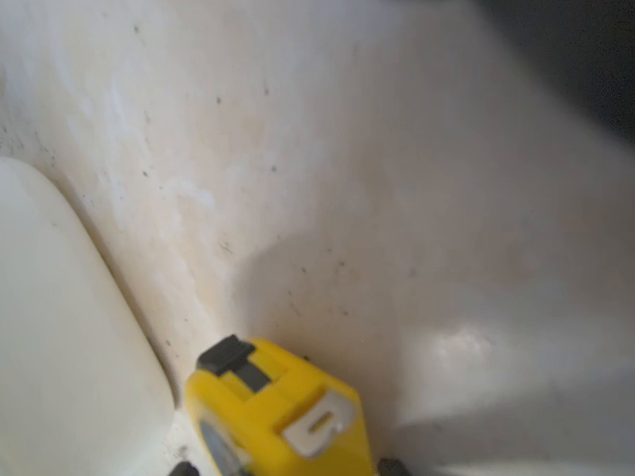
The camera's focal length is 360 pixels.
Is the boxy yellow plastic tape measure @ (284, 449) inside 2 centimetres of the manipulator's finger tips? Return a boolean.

False

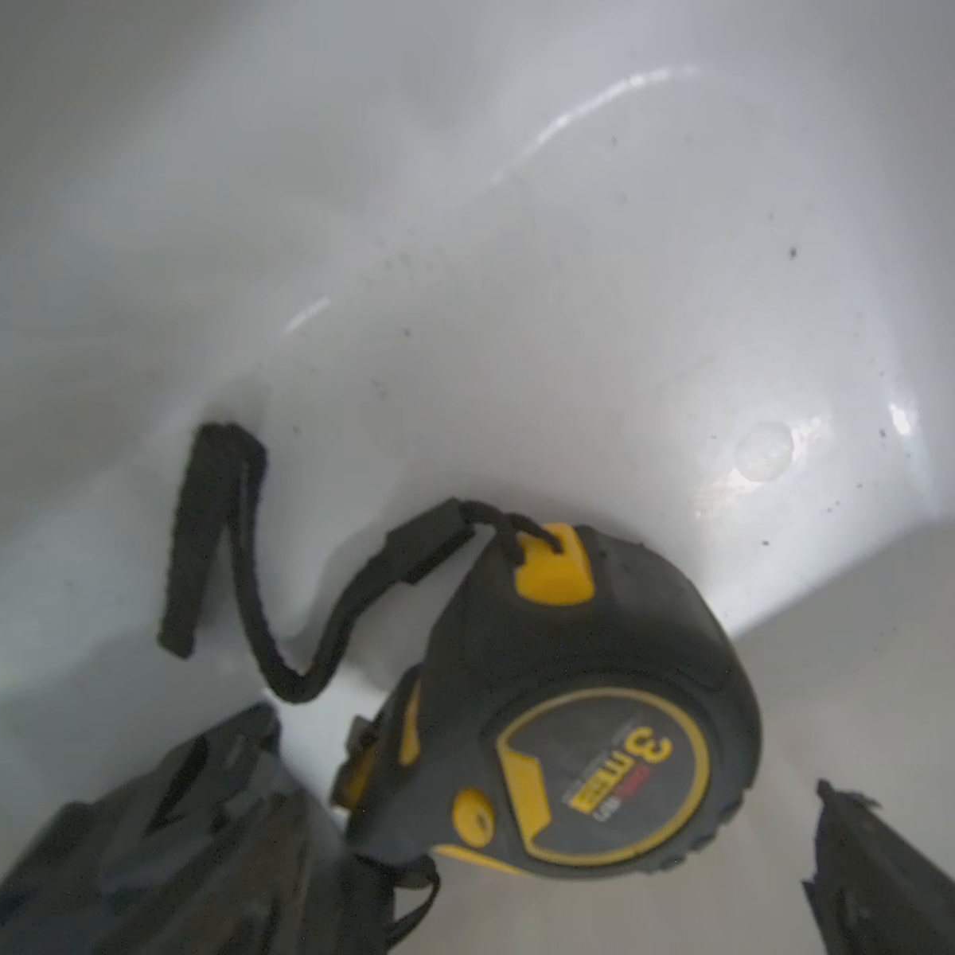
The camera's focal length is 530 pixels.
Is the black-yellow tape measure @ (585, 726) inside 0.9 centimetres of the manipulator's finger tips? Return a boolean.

False

